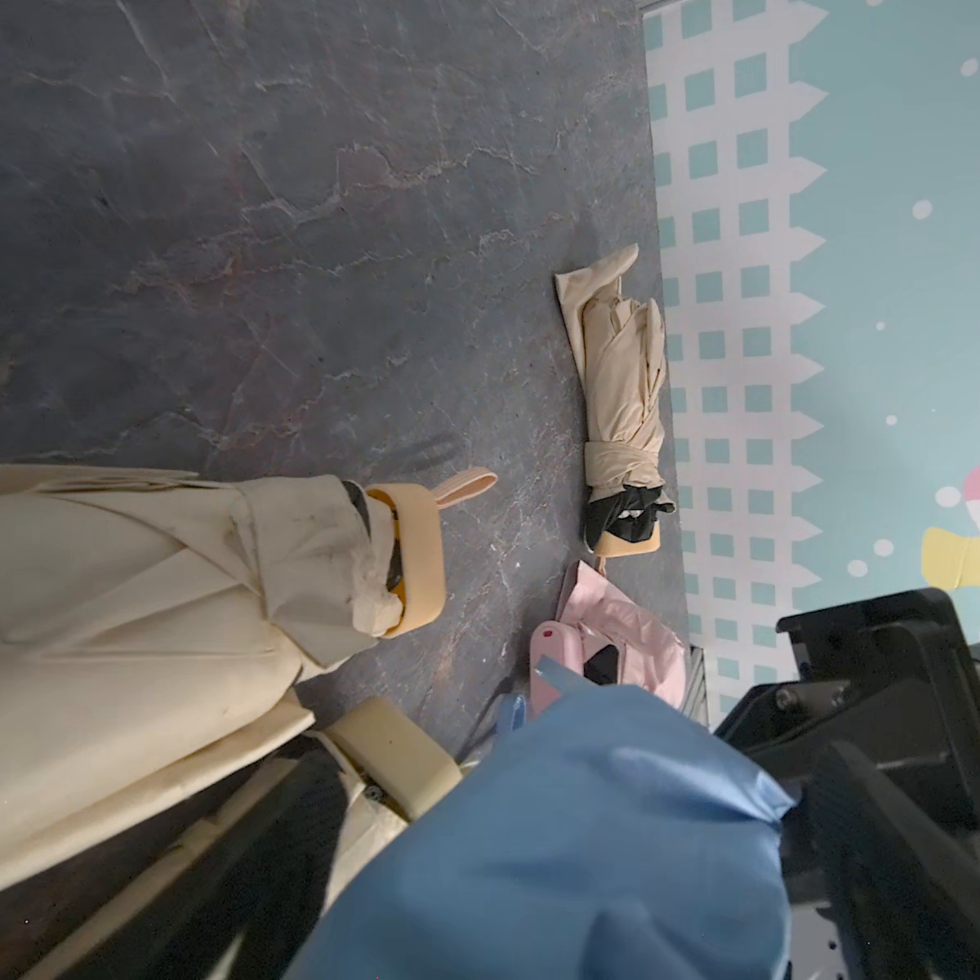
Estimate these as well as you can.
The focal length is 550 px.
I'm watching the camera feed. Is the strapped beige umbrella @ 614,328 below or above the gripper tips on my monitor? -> above
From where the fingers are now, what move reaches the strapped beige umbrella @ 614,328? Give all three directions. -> 3 centimeters right; 0 centimeters up; 32 centimeters forward
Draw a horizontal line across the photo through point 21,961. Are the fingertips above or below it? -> above
